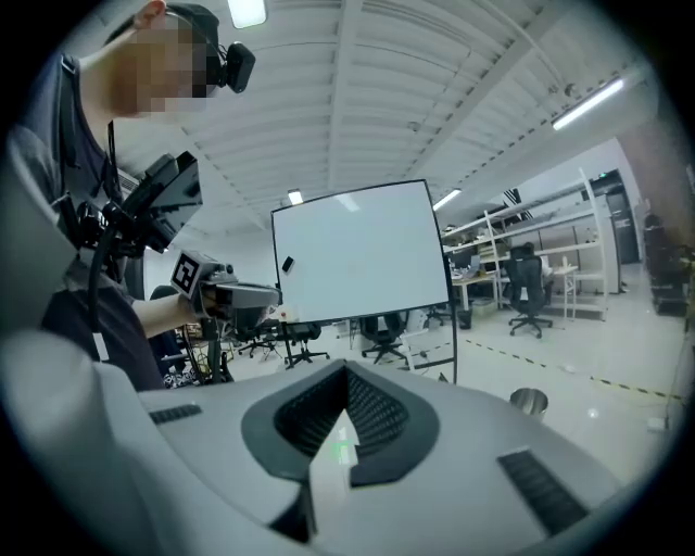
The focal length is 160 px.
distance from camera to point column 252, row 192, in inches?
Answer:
103.5
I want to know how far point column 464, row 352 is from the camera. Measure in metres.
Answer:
1.626
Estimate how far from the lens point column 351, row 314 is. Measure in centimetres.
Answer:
110.0
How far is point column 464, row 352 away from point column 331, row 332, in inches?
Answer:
97.9
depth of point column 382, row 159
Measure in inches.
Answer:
92.0
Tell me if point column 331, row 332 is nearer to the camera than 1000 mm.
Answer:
no
